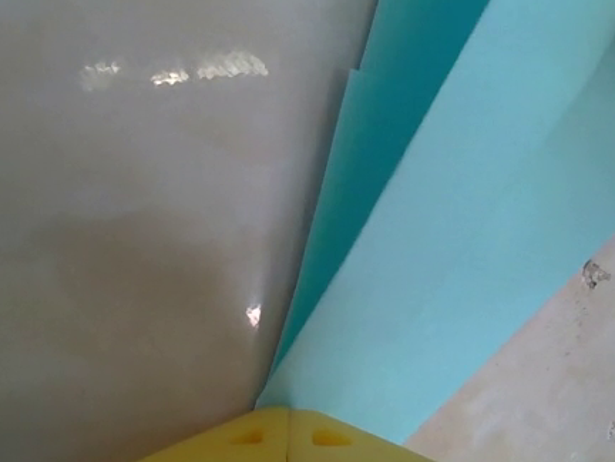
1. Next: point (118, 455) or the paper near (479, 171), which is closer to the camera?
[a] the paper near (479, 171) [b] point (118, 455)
[b] point (118, 455)
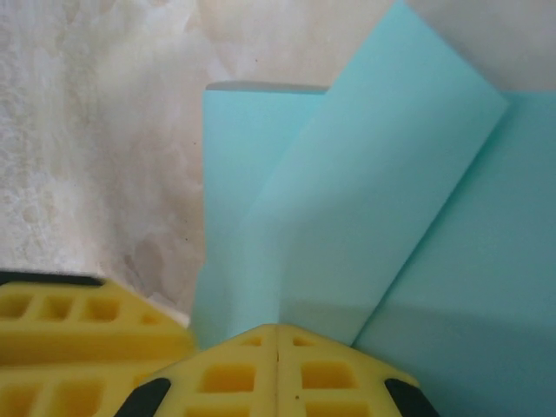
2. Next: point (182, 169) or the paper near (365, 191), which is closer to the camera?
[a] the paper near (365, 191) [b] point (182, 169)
[a] the paper near (365, 191)
